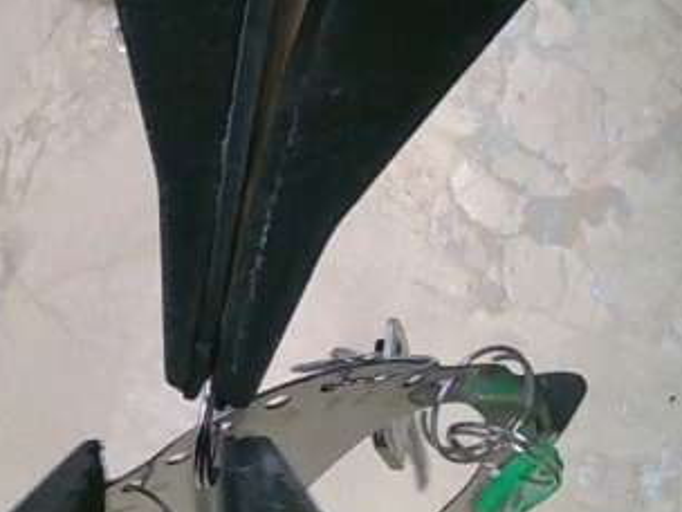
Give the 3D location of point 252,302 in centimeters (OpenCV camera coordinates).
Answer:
(-1.0, 0.5, 10.8)

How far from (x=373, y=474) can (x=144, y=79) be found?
35.5 centimetres

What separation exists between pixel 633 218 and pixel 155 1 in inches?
15.80

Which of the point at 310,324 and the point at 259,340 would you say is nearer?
the point at 259,340

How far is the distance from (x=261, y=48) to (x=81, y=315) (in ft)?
1.356

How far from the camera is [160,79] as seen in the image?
8.6cm

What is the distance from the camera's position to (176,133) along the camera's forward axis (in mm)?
91

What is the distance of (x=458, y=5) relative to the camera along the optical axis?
0.076 metres

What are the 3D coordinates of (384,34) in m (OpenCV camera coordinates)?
(0.003, -0.018, 0.079)

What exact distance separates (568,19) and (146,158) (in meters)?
0.225

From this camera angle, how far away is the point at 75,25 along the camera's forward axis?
0.549 m

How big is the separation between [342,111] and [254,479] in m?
0.062

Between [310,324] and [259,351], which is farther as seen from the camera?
[310,324]

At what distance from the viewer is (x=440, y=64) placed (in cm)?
8.1

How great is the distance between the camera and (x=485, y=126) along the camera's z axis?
48.3 cm

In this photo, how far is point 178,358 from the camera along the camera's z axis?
11.9 centimetres

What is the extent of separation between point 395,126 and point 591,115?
0.410 meters

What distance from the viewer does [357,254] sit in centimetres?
46.6

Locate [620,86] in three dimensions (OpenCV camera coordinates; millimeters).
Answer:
(131, -80, 481)

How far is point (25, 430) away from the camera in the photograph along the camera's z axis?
1.489 feet
